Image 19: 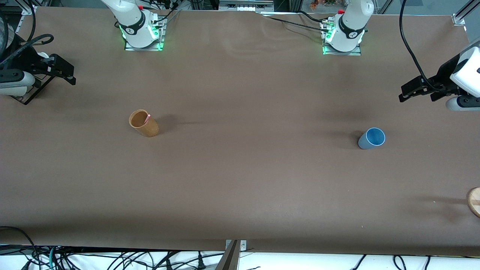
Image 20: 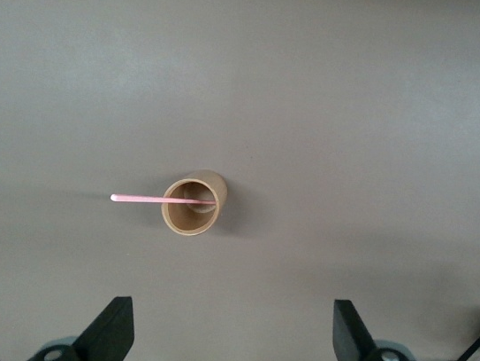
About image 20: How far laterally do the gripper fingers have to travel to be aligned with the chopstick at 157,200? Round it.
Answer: Left by 5 inches.
